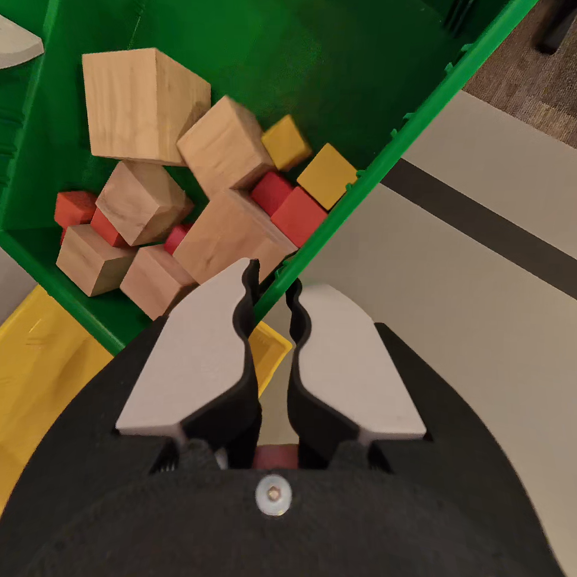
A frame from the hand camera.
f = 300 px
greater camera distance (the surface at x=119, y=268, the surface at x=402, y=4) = surface at x=119, y=268
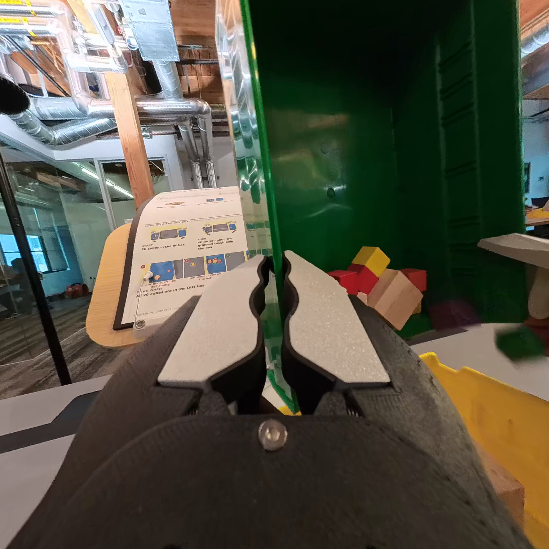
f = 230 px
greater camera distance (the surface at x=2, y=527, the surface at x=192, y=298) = surface at x=2, y=527
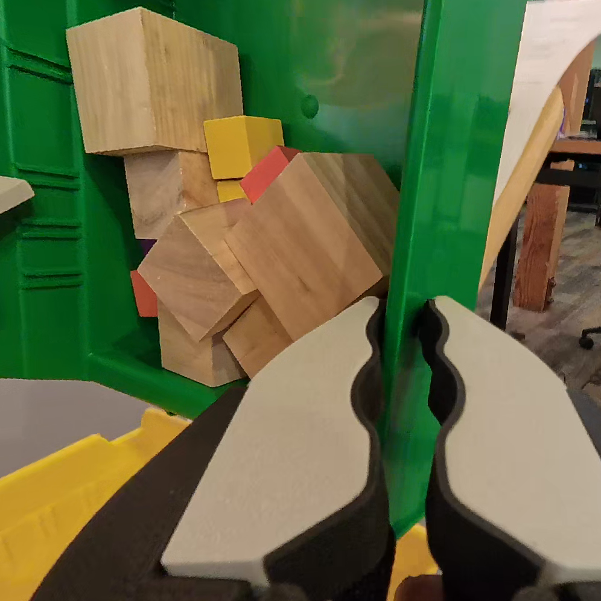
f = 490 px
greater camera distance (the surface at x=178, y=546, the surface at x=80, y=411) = surface at x=80, y=411
